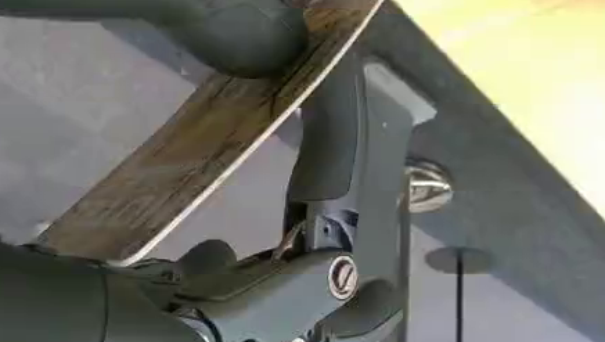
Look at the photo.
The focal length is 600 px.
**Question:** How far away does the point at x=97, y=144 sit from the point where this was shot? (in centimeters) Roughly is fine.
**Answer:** 210cm

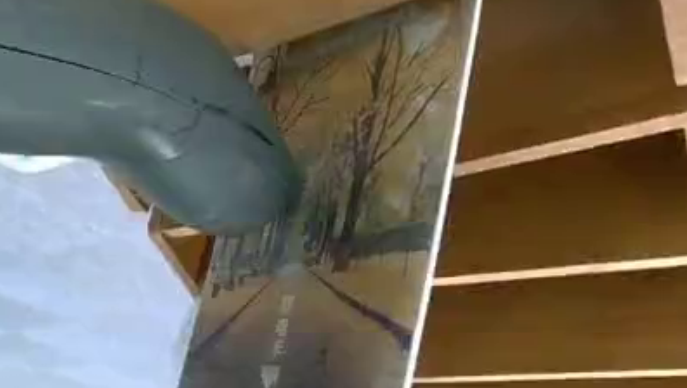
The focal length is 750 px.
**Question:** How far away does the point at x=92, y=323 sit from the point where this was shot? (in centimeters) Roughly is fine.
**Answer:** 317cm

